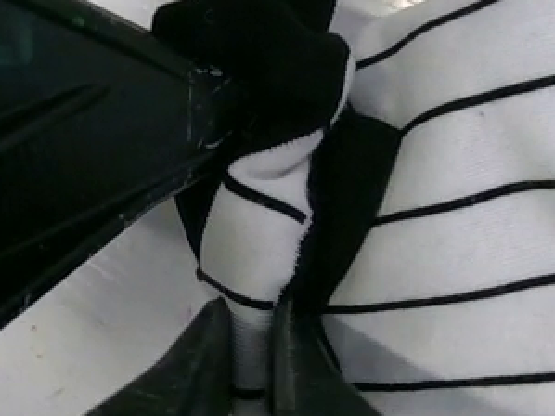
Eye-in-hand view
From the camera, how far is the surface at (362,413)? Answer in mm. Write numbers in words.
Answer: eighty-eight millimetres
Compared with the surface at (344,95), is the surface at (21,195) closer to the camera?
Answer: yes
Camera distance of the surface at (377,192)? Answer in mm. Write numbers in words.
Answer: one hundred forty millimetres
